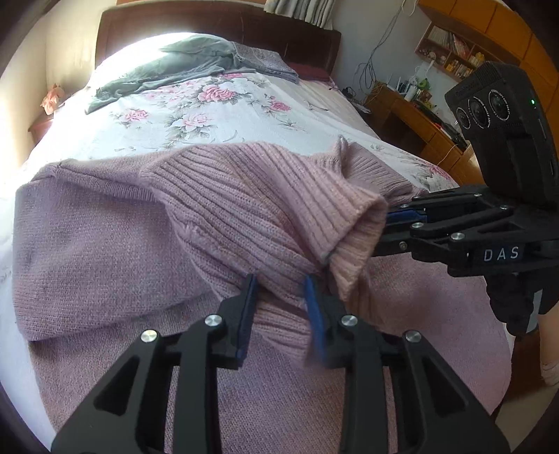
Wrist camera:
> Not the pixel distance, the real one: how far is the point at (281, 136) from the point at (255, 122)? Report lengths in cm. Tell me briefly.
The point at (281, 136) and the point at (255, 122) sit about 10.3 centimetres from each other.
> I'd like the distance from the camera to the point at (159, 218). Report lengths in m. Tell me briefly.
Looking through the camera, the point at (159, 218) is about 0.131 metres away.
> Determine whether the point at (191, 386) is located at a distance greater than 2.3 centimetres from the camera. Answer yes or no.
Yes.
